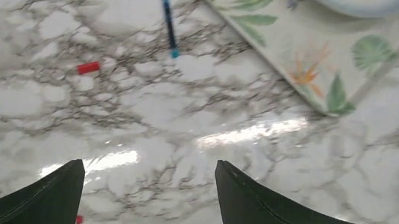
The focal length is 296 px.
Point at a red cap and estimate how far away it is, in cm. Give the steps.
Location: (88, 67)
Opposite edges: (77, 70), (99, 65)
Size in pixels = √((99 - 77)² + (70 - 65)²) = 23 px
Actual size ≈ 3.2 cm
Depth = focal length × actual size / size in pixels = 296 × 3.2 / 23 = 41.2 cm
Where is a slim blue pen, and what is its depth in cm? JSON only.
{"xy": [168, 20], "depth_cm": 43.2}
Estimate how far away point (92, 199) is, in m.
0.38
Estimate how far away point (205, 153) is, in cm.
40.6
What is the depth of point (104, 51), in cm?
42.1
